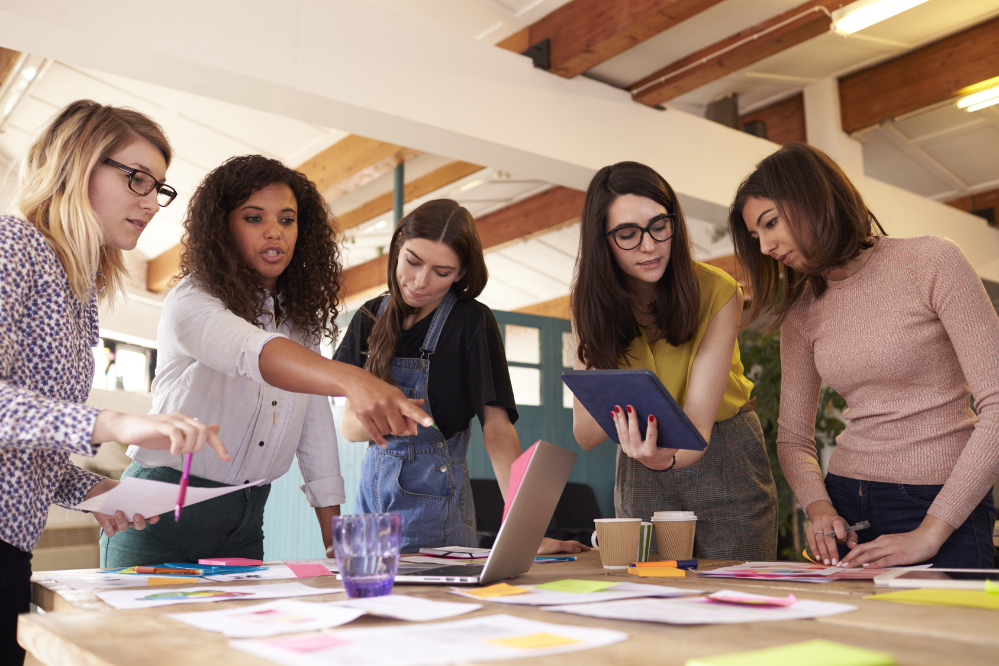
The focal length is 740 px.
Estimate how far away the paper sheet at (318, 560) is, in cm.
137.8
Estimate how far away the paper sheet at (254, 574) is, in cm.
114.5
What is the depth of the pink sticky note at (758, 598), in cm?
77.7
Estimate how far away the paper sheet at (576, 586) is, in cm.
95.7
